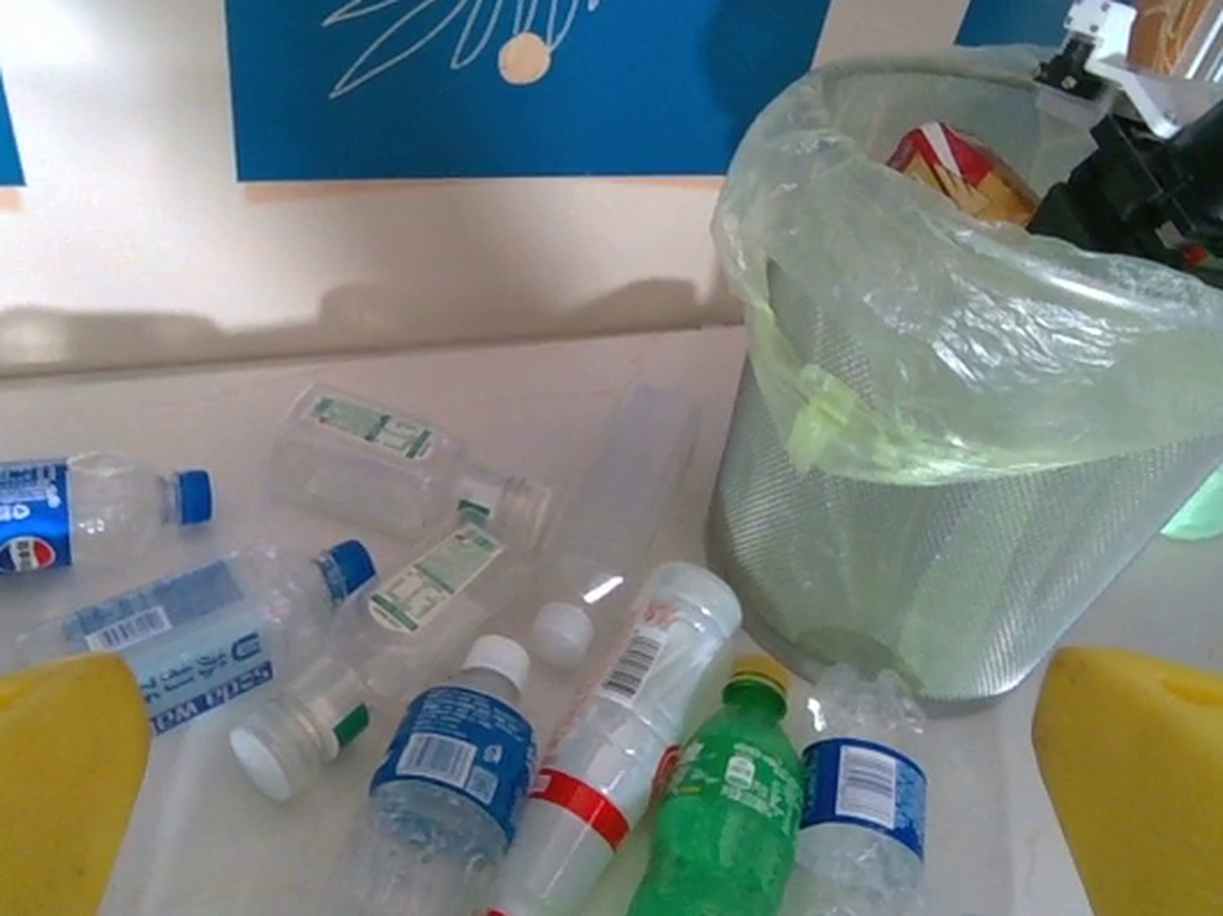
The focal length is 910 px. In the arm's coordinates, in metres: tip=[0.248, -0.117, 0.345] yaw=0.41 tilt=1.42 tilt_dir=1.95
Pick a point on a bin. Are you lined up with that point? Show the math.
Bin: at (965, 409)
Where the gripper would land if it went straight down: below the image
Error right in the image ≈ 0.165 m
Error up in the image ≈ 0.219 m
Image right, in the arm's axes = (cos(yaw), sin(yaw)) = (cos(0.41), sin(0.41)) = (0.917, 0.399)
Image up, in the arm's axes = (-sin(yaw), cos(yaw)) = (-0.399, 0.917)
Move = error right · image right + error up · image up = 0.165 · (0.917, 0.399) + 0.219 · (-0.399, 0.917) = (0.064, 0.267) m
Target = tip + move = (0.248, -0.117) + (0.064, 0.267) = (0.312, 0.150) m
Length of the move = √(0.064² + 0.267²) = 0.275 m
Lined up (within 0.02 m)? 0.275 ≥ 0.02, so no
